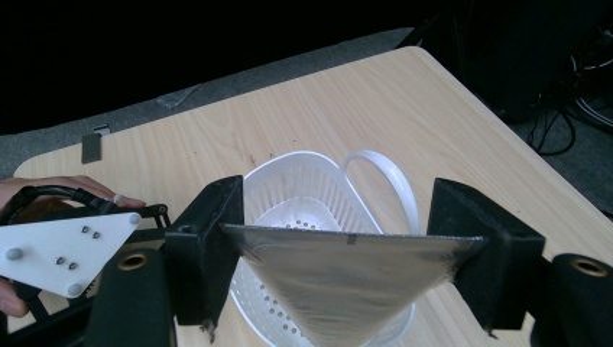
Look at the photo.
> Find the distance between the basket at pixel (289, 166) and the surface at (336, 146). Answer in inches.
about 5.5 in
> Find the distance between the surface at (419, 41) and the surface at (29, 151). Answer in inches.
about 62.2 in
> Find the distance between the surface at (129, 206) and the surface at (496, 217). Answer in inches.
about 10.8 in
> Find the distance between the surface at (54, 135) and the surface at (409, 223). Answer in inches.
about 54.8 in
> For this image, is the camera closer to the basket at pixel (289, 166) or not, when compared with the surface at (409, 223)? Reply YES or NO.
NO
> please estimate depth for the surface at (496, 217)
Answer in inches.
about 2.8 in
